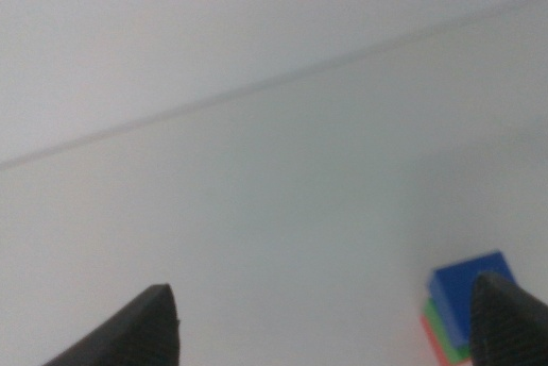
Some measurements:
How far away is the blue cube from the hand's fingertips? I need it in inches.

9.0 inches

